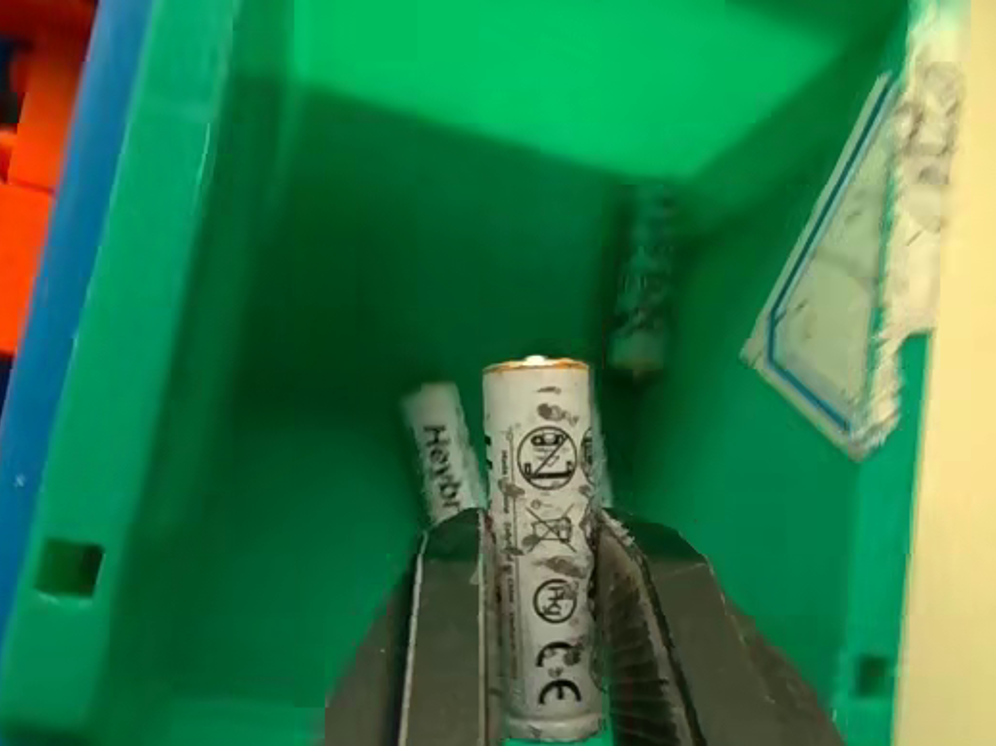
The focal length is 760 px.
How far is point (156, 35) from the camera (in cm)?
9.2
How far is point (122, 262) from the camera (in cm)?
8.9
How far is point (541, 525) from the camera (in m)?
0.097
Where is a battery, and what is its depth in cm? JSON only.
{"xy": [537, 398], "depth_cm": 9.8}
